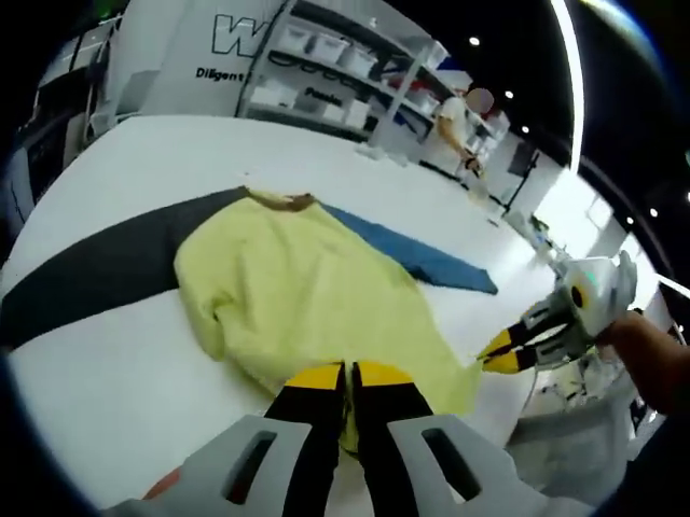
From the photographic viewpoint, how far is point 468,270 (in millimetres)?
463

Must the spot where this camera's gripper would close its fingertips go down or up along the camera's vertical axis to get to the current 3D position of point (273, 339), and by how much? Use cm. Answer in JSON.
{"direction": "down", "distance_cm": 2.1}

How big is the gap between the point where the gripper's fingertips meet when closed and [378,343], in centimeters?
11.7

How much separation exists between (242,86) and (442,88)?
2.519 metres

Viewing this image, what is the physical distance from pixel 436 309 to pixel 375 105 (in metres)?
3.184

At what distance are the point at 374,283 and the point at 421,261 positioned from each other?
0.143 m

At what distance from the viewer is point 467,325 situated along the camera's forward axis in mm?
317

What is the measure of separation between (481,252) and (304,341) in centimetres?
61.1

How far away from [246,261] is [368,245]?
0.196 meters

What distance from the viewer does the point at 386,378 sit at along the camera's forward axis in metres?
0.086

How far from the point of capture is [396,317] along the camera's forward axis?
269mm

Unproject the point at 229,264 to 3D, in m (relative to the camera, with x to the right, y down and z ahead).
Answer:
(-0.127, 0.008, 0.218)

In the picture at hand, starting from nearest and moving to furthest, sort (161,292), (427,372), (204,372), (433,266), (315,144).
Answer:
(204,372) < (161,292) < (427,372) < (433,266) < (315,144)

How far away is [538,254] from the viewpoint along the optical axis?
3.954 feet

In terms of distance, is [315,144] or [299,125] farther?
[299,125]

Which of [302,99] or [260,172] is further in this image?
[302,99]

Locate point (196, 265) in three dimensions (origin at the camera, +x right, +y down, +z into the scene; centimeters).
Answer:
(-15.4, 0.8, 19.4)

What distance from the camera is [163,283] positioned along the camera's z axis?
0.168 metres

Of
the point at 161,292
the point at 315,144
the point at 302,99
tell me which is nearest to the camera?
the point at 161,292

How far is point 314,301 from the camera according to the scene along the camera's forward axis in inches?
9.28

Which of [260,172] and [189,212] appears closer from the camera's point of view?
[189,212]

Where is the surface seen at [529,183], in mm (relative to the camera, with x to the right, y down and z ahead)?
(4295, -1757, 4005)

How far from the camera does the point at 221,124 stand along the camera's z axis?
61.1 cm

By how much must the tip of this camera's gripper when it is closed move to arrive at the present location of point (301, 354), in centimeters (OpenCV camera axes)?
(-3.9, 3.4, 5.8)

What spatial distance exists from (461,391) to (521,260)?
913 mm

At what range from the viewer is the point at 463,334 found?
0.976 feet

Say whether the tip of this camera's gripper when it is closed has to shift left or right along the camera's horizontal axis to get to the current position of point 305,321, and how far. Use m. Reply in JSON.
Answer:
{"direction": "left", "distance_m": 0.040}
